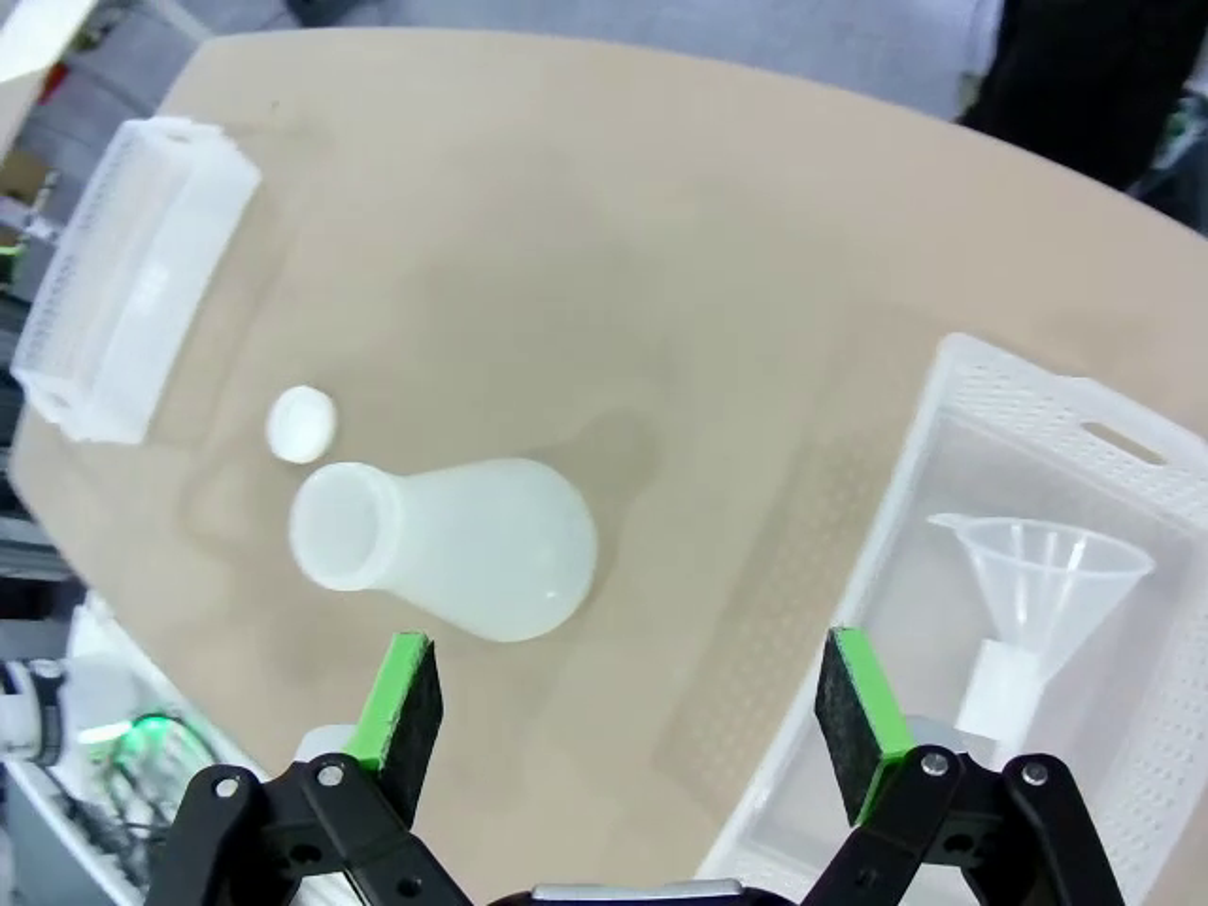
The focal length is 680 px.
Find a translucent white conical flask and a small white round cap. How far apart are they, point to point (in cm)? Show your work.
Translucent white conical flask: at (463, 546), depth ≈ 27.3 cm
Small white round cap: at (302, 421), depth ≈ 44.8 cm
Gap in the image plane ≈ 16.9 cm
Depth gap = 44.8 - 27.3 = 17.5 cm
Straight-line distance = √(gap in the image plane² + depth gap²) = √(16.9² + 17.5²) = 24.3 cm
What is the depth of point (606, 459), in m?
0.39
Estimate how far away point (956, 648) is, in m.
0.32
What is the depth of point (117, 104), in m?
2.17
